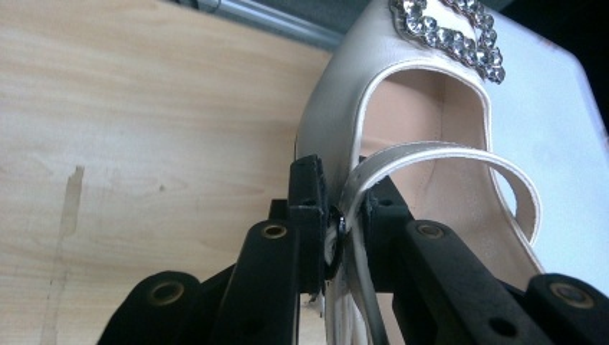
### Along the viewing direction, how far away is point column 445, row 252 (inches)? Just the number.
2.6

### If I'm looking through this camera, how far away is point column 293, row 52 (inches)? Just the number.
15.2

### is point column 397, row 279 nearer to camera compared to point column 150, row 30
yes

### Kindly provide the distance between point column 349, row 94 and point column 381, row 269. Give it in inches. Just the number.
3.1

